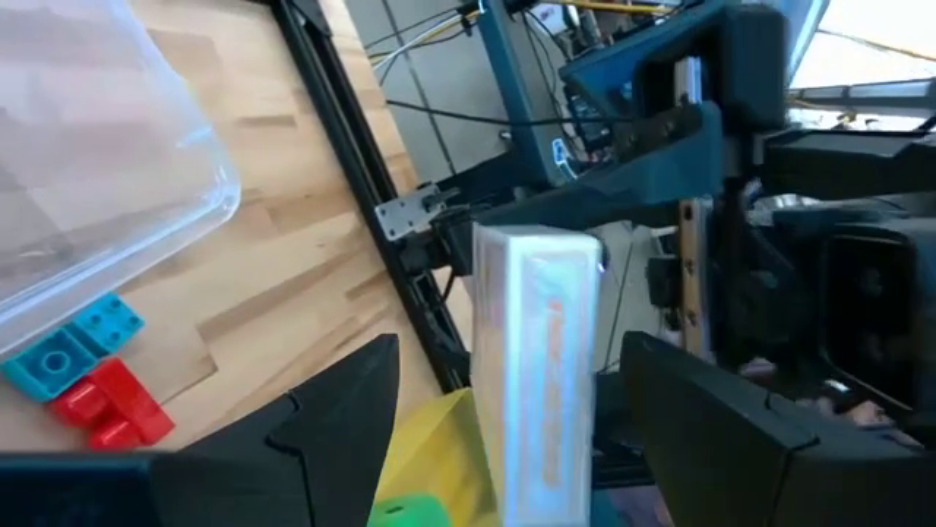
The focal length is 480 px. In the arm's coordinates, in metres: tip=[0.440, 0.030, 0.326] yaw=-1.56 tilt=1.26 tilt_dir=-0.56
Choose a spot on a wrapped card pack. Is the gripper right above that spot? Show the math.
Wrapped card pack: pixel (540, 365)
Where the gripper would land: (515, 350)
Error right in the picture ≈ -0.001 m
Error up in the picture ≈ -0.005 m
Picture right, in the arm's axes = (cos(yaw), sin(yaw)) = (cos(-1.56), sin(-1.56)) = (0.011, -1.000)
Picture up, in the arm's axes = (-sin(yaw), cos(yaw)) = (1.000, 0.011)
Move = error right × picture right + error up × picture up = -0.001 × (0.011, -1.000) + (-0.005) × (1.000, 0.011) = (-0.005, 0.001) m
Goal = tip + move = (0.440, 0.030) + (-0.005, 0.001) = (0.435, 0.031) m
Length of the move = √((-0.005)² + 0.001²) = 0.005 m
Lined up (within 0.02 m)? 0.005 < 0.02, so yes
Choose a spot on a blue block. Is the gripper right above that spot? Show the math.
Blue block: pixel (60, 359)
Where the gripper would land: (515, 350)
Error right in the picture ≈ 0.011 m (as if seen from straight overhead; perspective puts the point's pixel left of the landing spot)
Error up in the picture ≈ 0.071 m
Picture right, in the arm's axes = (cos(yaw), sin(yaw)) = (cos(-1.56), sin(-1.56)) = (0.011, -1.000)
Picture up, in the arm's axes = (-sin(yaw), cos(yaw)) = (1.000, 0.011)
Move = error right × picture right + error up × picture up = 0.011 × (0.011, -1.000) + 0.071 × (1.000, 0.011) = (0.071, -0.010) m
Goal = tip + move = (0.440, 0.030) + (0.071, -0.010) = (0.511, 0.020) m
Length of the move = √(0.071² + (-0.010)²) = 0.072 m
Lined up (within 0.02 m)? 0.072 ≥ 0.02, so no
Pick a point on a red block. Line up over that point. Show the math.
Red block: pixel (108, 410)
Where the gripper would land: (515, 350)
Error right in the picture ≈ 0.047 m (as if seen from straight overhead; perspective puts the point's pixel left of the landing spot)
Error up in the picture ≈ 0.048 m (as if seen from straight overhead; perspective puts the point's pixel below the landing spot)
Picture right, in the arm's axes = (cos(yaw), sin(yaw)) = (cos(-1.56), sin(-1.56)) = (0.011, -1.000)
Picture up, in the arm's axes = (-sin(yaw), cos(yaw)) = (1.000, 0.011)
Move = error right × picture right + error up × picture up = 0.047 × (0.011, -1.000) + 0.048 × (1.000, 0.011) = (0.049, -0.046) m
Goal = tip + move = (0.440, 0.030) + (0.049, -0.046) = (0.489, -0.016) m
Length of the move = √(0.049² + (-0.046)²) = 0.067 m
Already lined up (within 0.02 m)? 0.067 ≥ 0.02, so no
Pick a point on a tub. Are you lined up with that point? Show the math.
Tub: pixel (101, 174)
Where the gripper would land: (515, 350)
Error right in the picture ≈ -0.016 m
Error up in the picture ≈ 0.216 m
Picture right, in the arm's axes = (cos(yaw), sin(yaw)) = (cos(-1.56), sin(-1.56)) = (0.011, -1.000)
Picture up, in the arm's axes = (-sin(yaw), cos(yaw)) = (1.000, 0.011)
Move = error right × picture right + error up × picture up = -0.016 × (0.011, -1.000) + 0.216 × (1.000, 0.011) = (0.216, 0.018) m
Goal = tip + move = (0.440, 0.030) + (0.216, 0.018) = (0.656, 0.048) m
Length of the move = √(0.216² + 0.018²) = 0.217 m
Lined up (within 0.02 m)? 0.217 ≥ 0.02, so no
